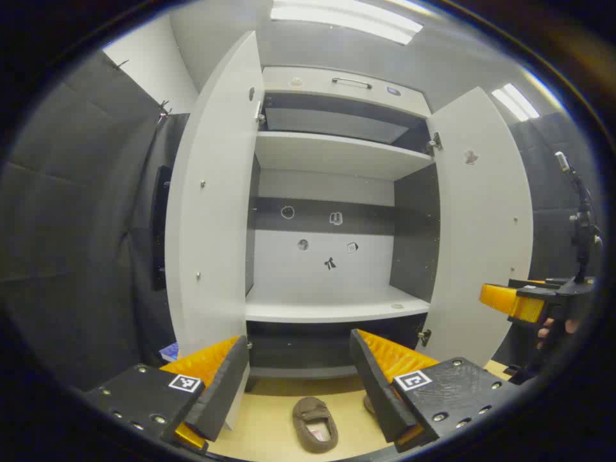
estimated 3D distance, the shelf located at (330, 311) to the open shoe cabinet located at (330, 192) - 40.3 cm
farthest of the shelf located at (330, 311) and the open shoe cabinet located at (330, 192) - the open shoe cabinet
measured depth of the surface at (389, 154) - 46.1 cm
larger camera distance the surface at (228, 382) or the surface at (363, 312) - the surface at (363, 312)
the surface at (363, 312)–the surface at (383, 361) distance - 34.4 cm
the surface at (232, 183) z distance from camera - 27.6 cm
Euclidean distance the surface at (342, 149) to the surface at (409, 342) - 63.6 cm
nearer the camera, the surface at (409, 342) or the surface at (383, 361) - the surface at (383, 361)
